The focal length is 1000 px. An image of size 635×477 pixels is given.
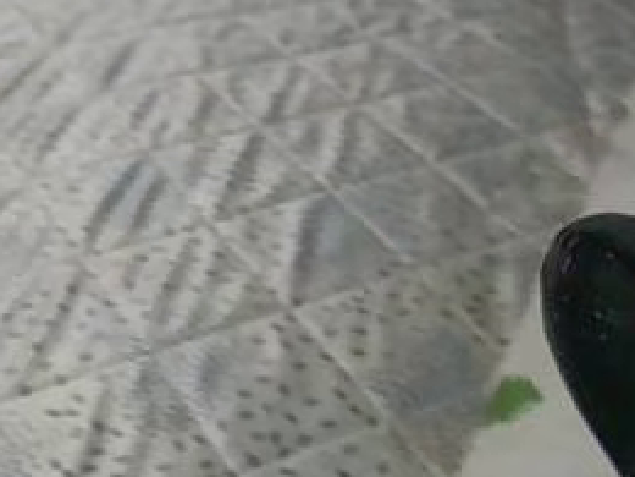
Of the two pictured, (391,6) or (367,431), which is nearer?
(367,431)

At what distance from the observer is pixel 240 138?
77.9 centimetres

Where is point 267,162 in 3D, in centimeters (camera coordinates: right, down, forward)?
(-4.0, -5.8, 75.8)

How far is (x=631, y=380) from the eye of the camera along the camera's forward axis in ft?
0.305

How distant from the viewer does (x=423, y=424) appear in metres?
0.571

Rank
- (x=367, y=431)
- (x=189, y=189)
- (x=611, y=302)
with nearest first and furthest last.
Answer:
(x=611, y=302)
(x=367, y=431)
(x=189, y=189)

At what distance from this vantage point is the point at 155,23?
3.026 feet

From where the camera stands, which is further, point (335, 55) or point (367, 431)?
point (335, 55)

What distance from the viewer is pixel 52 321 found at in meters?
0.597

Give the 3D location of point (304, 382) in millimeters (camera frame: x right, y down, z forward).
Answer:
(-10, 83, 583)

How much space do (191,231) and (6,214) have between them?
0.131m

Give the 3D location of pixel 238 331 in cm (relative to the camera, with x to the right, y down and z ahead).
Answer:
(-5.0, 5.6, 61.0)

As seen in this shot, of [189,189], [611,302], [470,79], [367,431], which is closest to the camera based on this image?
[611,302]

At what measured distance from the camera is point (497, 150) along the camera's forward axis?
805mm

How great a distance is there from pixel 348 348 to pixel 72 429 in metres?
0.173

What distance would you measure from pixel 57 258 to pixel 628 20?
0.646 meters

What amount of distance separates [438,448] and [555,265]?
1.533 ft

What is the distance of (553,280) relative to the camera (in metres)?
0.106

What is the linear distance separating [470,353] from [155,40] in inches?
17.43

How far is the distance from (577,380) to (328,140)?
27.22 inches

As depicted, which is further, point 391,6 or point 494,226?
point 391,6

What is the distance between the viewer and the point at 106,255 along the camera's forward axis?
25.66 inches

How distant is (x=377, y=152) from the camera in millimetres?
783
